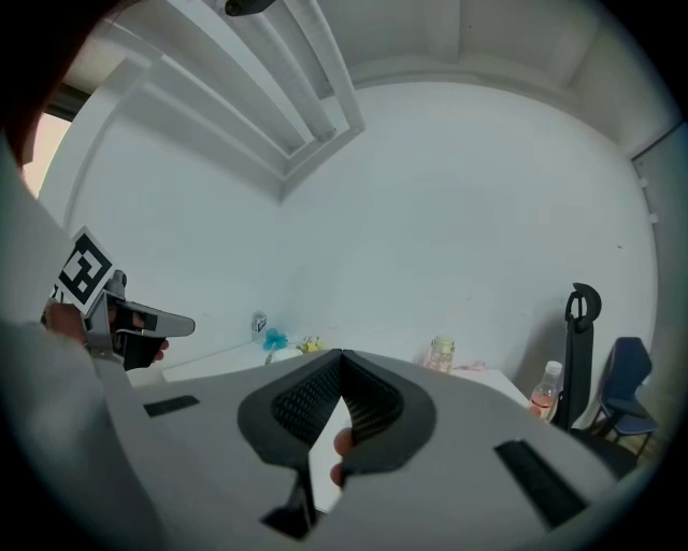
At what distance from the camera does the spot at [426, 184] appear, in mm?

654

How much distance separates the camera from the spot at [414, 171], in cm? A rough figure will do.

67

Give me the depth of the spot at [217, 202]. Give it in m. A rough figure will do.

0.57

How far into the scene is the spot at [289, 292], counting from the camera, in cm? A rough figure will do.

87

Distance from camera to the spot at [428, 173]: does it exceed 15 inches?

yes

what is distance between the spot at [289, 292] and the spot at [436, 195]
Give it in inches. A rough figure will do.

35

